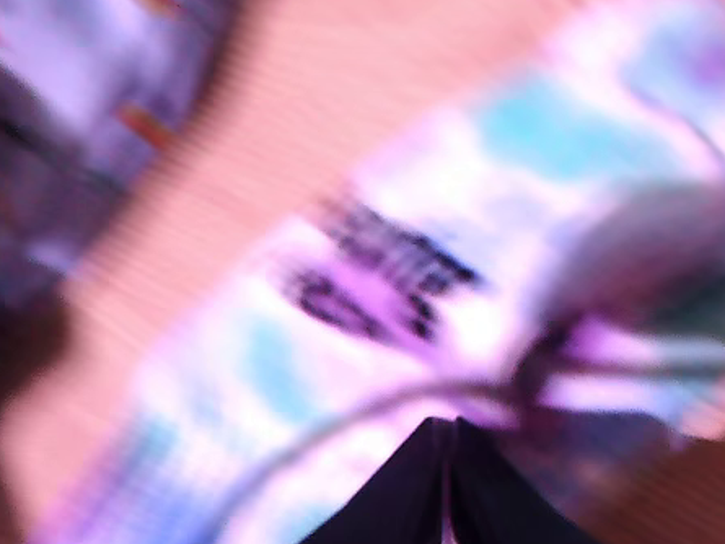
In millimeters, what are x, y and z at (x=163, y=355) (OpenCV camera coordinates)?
(-47, 20, 182)

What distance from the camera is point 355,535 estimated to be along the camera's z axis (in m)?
0.089

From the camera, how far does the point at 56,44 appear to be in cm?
16.8

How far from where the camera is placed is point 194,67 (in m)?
0.181

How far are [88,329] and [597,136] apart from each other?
13.4 cm

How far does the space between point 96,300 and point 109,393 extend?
0.078ft

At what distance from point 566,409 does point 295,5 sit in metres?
0.123

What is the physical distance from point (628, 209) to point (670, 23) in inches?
1.64

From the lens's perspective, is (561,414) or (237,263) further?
(237,263)

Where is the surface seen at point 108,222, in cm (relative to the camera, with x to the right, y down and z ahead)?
(-6.2, -1.2, 18.9)

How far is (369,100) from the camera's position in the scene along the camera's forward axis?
17.6cm

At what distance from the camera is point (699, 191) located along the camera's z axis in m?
0.110

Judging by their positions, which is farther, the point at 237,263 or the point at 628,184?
the point at 237,263

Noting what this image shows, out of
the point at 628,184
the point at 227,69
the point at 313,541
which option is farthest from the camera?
the point at 227,69

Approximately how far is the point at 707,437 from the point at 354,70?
114 millimetres

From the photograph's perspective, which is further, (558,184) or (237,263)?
(237,263)

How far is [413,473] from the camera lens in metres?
0.106

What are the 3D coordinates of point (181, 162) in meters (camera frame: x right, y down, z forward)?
(-0.045, -0.028, 0.191)

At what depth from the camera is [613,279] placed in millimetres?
115

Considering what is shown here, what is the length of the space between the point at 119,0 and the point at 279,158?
1.86 inches

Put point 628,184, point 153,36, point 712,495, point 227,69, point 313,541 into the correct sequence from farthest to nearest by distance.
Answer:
point 227,69, point 153,36, point 712,495, point 628,184, point 313,541

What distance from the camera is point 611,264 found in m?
0.114

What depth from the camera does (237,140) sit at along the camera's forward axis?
18.7cm
